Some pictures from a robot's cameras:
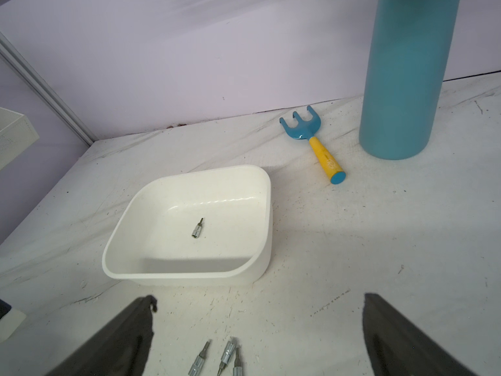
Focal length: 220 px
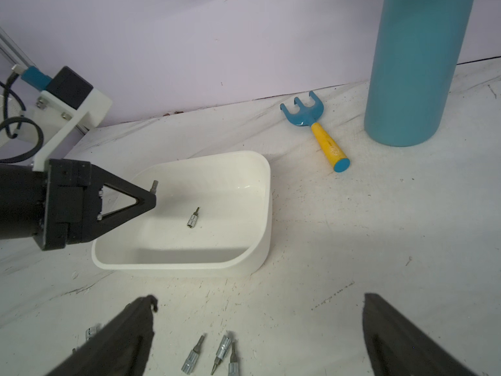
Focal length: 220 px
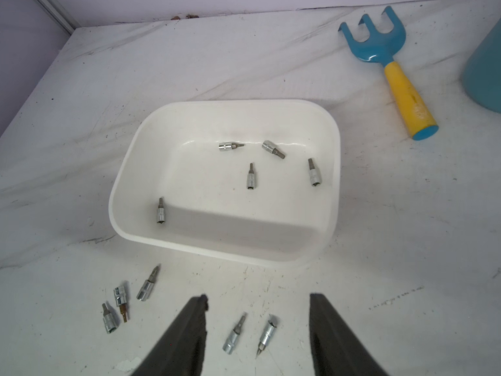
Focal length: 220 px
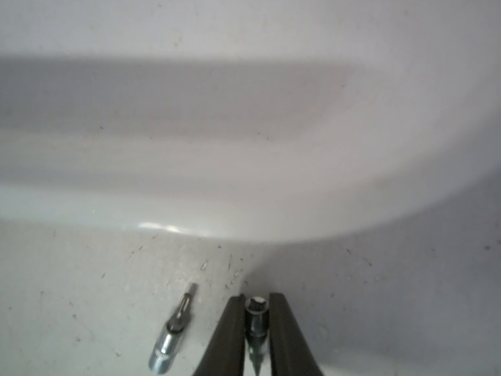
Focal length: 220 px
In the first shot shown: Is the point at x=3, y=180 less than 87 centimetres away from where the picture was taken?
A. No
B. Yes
B
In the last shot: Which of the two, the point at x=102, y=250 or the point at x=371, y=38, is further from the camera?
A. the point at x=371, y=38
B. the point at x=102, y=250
B
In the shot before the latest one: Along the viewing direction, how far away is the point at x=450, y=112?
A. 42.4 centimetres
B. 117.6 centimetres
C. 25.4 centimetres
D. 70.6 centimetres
C
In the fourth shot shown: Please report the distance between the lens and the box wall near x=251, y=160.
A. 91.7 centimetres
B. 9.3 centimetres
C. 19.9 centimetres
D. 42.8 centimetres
B
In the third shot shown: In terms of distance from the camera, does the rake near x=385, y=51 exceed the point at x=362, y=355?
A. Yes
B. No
A
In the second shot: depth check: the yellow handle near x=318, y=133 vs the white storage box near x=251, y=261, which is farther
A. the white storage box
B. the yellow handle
B
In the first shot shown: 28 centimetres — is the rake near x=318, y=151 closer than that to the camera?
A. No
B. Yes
A
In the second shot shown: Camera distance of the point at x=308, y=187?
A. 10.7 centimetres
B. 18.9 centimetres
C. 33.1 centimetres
C
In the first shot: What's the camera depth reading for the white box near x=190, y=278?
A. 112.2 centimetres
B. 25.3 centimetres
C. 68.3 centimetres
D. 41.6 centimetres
B
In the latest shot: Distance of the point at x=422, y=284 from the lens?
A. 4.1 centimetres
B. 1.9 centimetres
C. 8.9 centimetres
C
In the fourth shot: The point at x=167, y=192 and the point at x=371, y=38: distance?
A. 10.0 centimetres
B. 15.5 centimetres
A
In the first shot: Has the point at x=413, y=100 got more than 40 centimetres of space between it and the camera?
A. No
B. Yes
A
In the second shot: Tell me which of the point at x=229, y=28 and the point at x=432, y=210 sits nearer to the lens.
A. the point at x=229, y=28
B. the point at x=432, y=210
B
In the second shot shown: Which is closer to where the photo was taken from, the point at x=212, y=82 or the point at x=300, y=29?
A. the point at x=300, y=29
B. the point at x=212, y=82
A
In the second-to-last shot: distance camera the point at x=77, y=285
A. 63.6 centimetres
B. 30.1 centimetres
B
